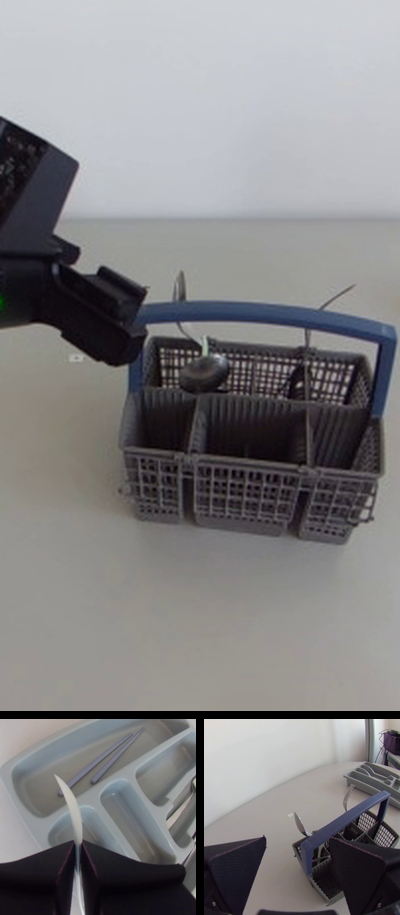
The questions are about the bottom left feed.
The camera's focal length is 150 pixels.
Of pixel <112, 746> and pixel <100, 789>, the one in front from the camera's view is pixel <100, 789>.
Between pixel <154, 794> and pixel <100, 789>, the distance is 11.0 cm.
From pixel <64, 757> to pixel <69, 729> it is 4.4 cm.
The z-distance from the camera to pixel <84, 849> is 7.9 cm.
